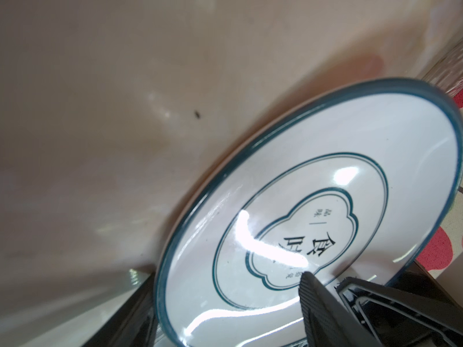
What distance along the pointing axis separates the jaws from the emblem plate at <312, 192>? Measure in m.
0.016
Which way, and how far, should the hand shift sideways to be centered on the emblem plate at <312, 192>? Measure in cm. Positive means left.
-4.0
